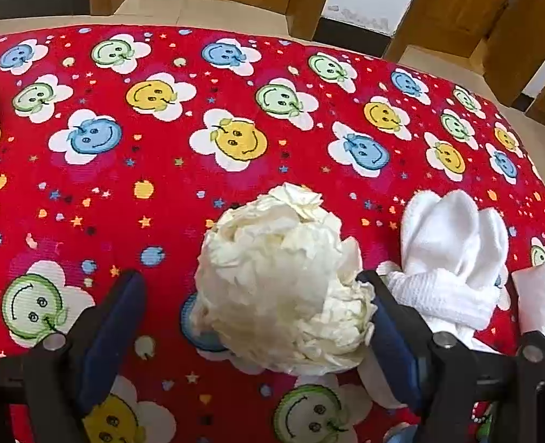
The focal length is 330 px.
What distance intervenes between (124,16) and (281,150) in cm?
139.7

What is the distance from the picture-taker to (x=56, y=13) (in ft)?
3.313

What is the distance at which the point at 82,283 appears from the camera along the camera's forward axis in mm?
110

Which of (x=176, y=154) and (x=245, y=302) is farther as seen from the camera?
(x=176, y=154)

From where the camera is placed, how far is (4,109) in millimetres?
136

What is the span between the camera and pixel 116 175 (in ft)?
0.444

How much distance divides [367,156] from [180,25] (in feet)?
4.255

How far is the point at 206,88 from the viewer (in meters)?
0.175

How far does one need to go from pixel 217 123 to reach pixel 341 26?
134.5cm

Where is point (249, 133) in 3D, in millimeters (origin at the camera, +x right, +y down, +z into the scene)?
(-12, -45, 165)

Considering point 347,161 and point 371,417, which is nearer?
point 371,417

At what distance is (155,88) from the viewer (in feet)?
0.550

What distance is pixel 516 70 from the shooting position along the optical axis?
1427mm

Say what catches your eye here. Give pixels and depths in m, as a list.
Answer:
- red smiley tablecloth (149, 164): 0.143 m

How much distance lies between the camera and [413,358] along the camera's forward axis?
73 mm

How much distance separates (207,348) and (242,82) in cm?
14.7

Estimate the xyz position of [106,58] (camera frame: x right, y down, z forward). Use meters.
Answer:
(-0.104, -0.101, 0.171)

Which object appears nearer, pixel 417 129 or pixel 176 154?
pixel 176 154
